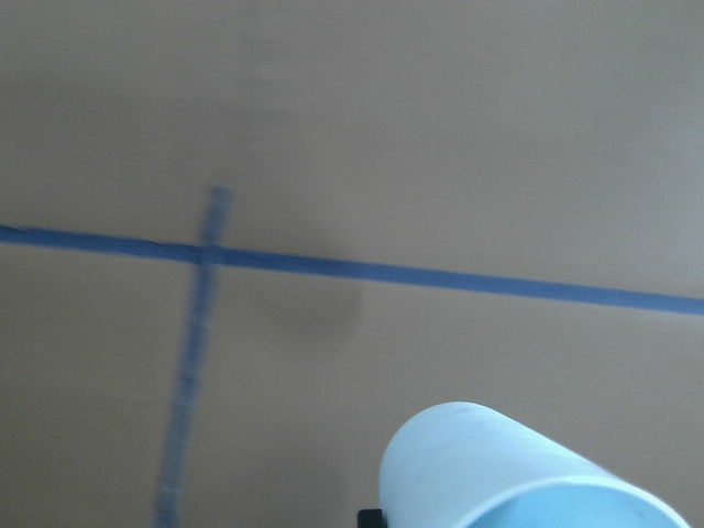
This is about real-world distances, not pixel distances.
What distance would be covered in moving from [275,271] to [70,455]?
0.488ft

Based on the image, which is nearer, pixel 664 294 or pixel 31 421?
pixel 31 421

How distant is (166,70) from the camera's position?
10.72 inches

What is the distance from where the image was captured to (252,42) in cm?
27.4

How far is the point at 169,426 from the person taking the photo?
27.7cm

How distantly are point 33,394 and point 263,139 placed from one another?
184mm

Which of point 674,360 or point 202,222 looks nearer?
point 202,222

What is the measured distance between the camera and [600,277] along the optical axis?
0.959 ft

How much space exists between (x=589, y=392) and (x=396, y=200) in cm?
15.7

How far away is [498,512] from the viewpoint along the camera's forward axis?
7.27 inches

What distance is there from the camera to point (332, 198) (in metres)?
0.28

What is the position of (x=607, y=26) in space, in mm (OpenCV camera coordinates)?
(143, -135, 286)

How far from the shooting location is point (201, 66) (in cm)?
27.3

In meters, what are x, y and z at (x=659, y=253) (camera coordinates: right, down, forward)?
(0.177, -0.008, 0.294)

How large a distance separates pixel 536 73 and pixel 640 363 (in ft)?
0.58

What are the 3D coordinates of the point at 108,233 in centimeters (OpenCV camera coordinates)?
(-13.1, -1.8, 27.4)

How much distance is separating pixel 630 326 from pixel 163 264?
0.27 meters

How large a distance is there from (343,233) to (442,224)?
5.5 centimetres

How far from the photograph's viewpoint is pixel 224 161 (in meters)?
0.28

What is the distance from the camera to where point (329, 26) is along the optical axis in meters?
0.28
